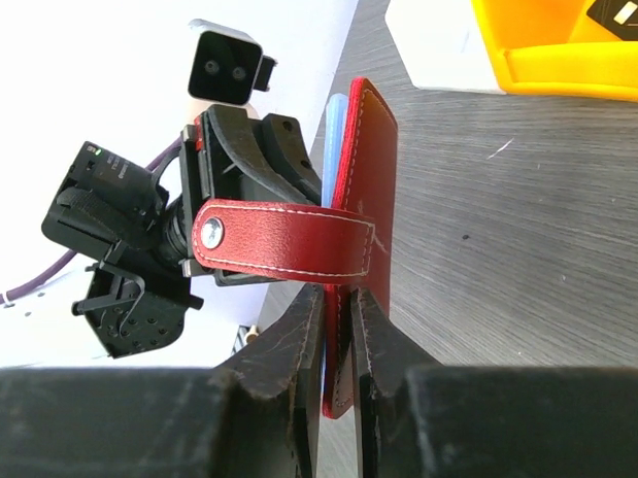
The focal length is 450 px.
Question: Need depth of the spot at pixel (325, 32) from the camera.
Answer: The spot at pixel (325, 32) sits about 73.7 centimetres away.

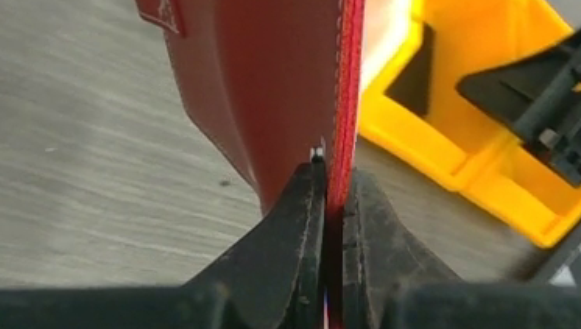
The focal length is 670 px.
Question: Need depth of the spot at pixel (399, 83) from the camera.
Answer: The spot at pixel (399, 83) sits about 49.8 centimetres away.

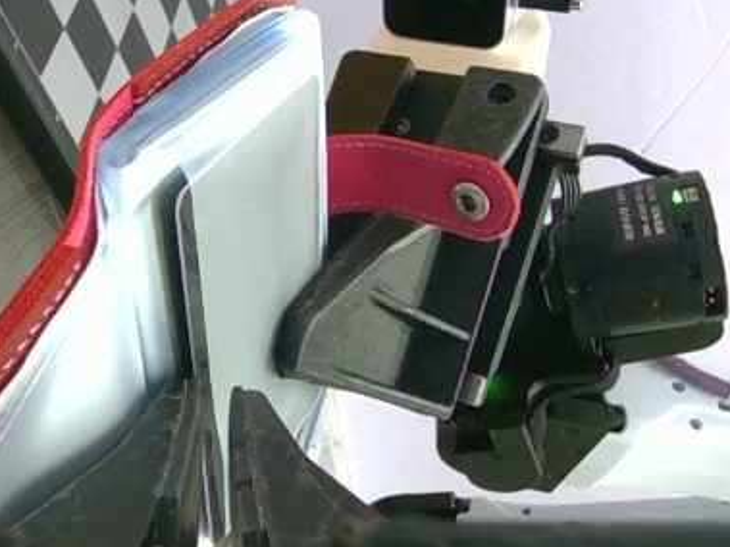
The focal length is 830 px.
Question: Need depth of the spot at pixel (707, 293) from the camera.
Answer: The spot at pixel (707, 293) sits about 30.8 centimetres away.

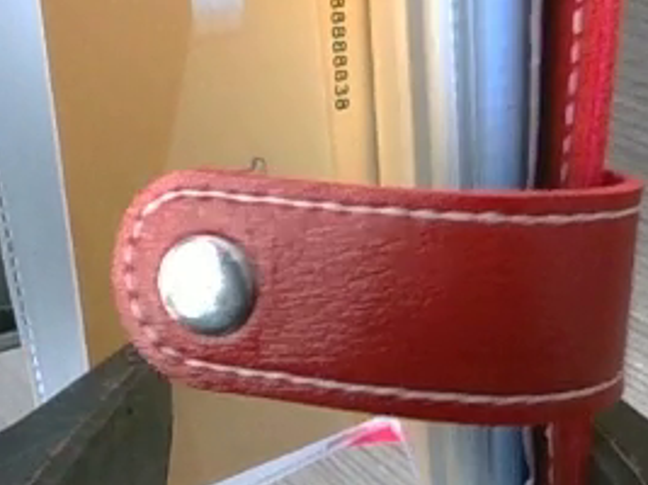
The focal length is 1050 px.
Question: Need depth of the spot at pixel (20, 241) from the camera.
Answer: The spot at pixel (20, 241) sits about 13.8 centimetres away.

